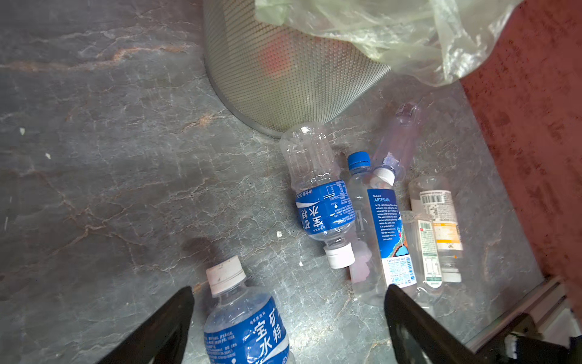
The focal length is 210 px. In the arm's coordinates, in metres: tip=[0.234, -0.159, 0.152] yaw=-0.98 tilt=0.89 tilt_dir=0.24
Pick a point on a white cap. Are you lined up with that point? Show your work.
White cap: at (225, 274)
Going straight down, the gripper lands at: (241, 281)
Error right in the image ≈ -0.015 m
Error up in the image ≈ 0.005 m
Image right, in the arm's axes = (cos(yaw), sin(yaw)) = (cos(-0.98), sin(-0.98)) = (0.557, -0.830)
Image up, in the arm's axes = (-sin(yaw), cos(yaw)) = (0.830, 0.557)
Move = error right * image right + error up * image up = -0.015 * (0.557, -0.830) + 0.005 * (0.830, 0.557) = (-0.004, 0.015) m
Goal = tip + move = (0.234, -0.159) + (-0.004, 0.015) = (0.230, -0.144) m
Length of the move = sqrt((-0.004)^2 + 0.015^2) = 0.016 m
Lined up (within 0.02 m)? 0.016 < 0.02, so yes
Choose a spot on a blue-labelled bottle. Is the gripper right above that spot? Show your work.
Blue-labelled bottle: at (322, 199)
Going straight down, the gripper lands at: (241, 281)
Error right in the image ≈ 0.080 m
Error up in the image ≈ 0.074 m
Image right, in the arm's axes = (cos(yaw), sin(yaw)) = (cos(-0.98), sin(-0.98)) = (0.557, -0.830)
Image up, in the arm's axes = (-sin(yaw), cos(yaw)) = (0.830, 0.557)
Move = error right * image right + error up * image up = 0.080 * (0.557, -0.830) + 0.074 * (0.830, 0.557) = (0.106, -0.025) m
Goal = tip + move = (0.234, -0.159) + (0.106, -0.025) = (0.340, -0.184) m
Length of the move = sqrt(0.106^2 + (-0.025)^2) = 0.109 m
Lined up (within 0.02 m)? 0.109 >= 0.02, so no
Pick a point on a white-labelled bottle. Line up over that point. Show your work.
White-labelled bottle: at (429, 188)
Going straight down, the gripper lands at: (241, 281)
Error right in the image ≈ 0.292 m
Error up in the image ≈ 0.115 m
Image right, in the arm's axes = (cos(yaw), sin(yaw)) = (cos(-0.98), sin(-0.98)) = (0.557, -0.830)
Image up, in the arm's axes = (-sin(yaw), cos(yaw)) = (0.830, 0.557)
Move = error right * image right + error up * image up = 0.292 * (0.557, -0.830) + 0.115 * (0.830, 0.557) = (0.258, -0.178) m
Goal = tip + move = (0.234, -0.159) + (0.258, -0.178) = (0.492, -0.337) m
Length of the move = sqrt(0.258^2 + (-0.178)^2) = 0.313 m
Lined up already (within 0.02 m)? 0.313 >= 0.02, so no
